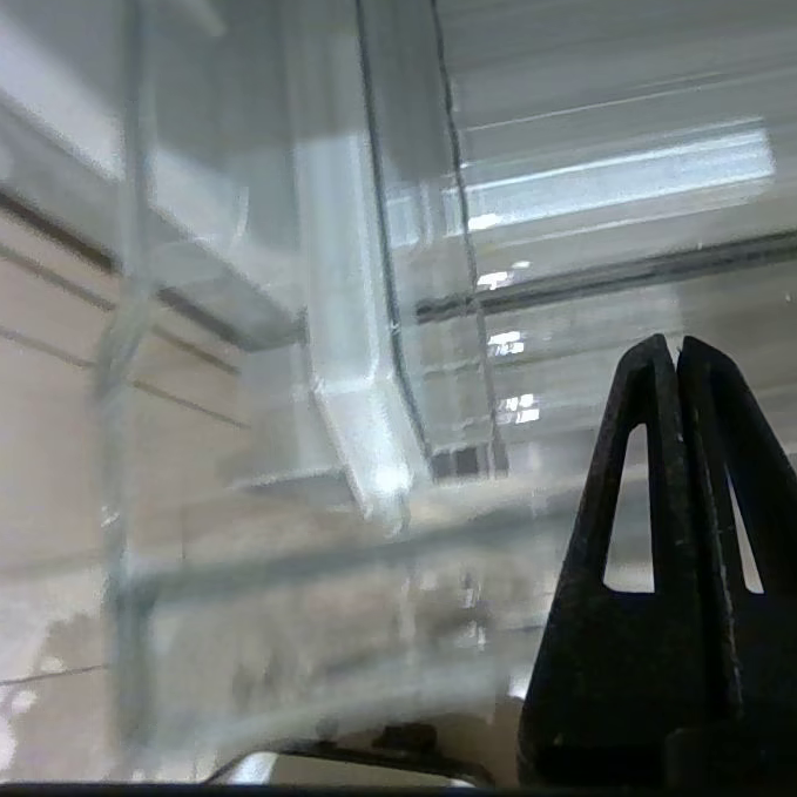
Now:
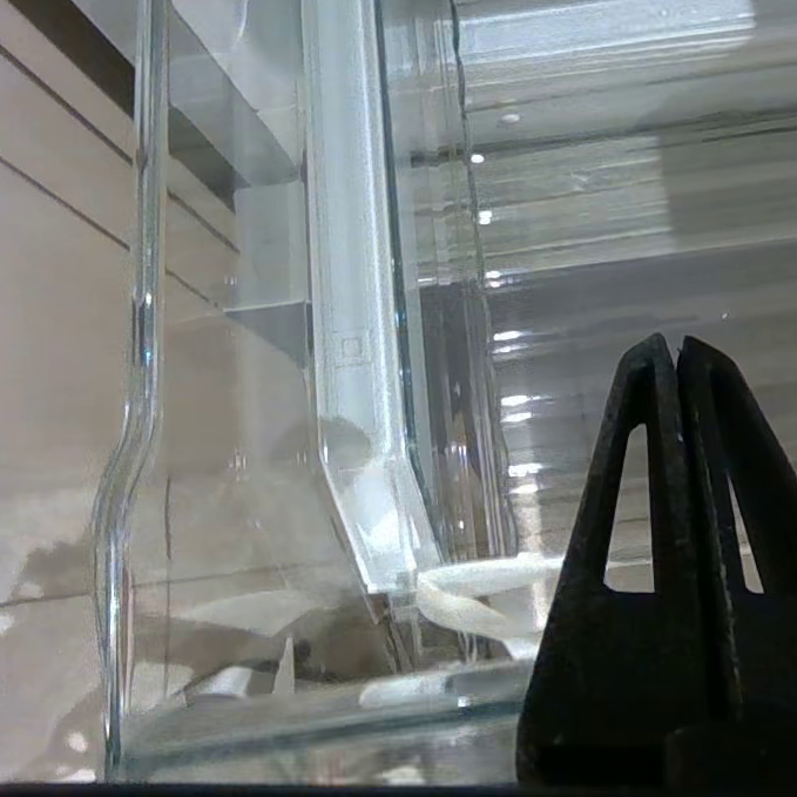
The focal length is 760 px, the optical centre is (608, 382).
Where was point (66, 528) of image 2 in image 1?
[84, 600]
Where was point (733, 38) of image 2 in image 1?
[758, 179]
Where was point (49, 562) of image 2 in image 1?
[69, 635]
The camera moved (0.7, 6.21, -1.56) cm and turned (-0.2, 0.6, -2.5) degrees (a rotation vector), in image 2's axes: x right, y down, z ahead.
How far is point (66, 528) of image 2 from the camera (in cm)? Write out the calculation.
In image 1: (84, 600)
Lens distortion: small
With the camera's turn undone = (84, 600) rotated by (0.2, -0.6, 2.5) degrees = (64, 575)
Parallax in y = 575 - 528 = 47 px
Pixels from centre = 575 - 382 = 193 px
Depth = (focal length · move down - pixels from centre · move ahead) / parallax = (760 · 6.21 - 193 · (-1.56)) / 47 = (4719.6 - (-301.08)) / 47 = 5020.68 / 47 = 106.8 cm
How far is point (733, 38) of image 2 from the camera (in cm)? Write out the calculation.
In image 1: (758, 179)
Lens distortion: small
With the camera's turn undone = (758, 179) rotated by (0.2, -0.6, 2.5) degrees = (759, 183)
Parallax in y = 183 - 38 = 145 px
Pixels from centre = 183 - 382 = -199 px
Depth = (focal length · move down - pixels from centre · move ahead) / parallax = (760 · 6.21 - (-199) · (-1.56)) / 145 = (4719.6 - 310.44) / 145 = 4409.16 / 145 = 30.4 cm
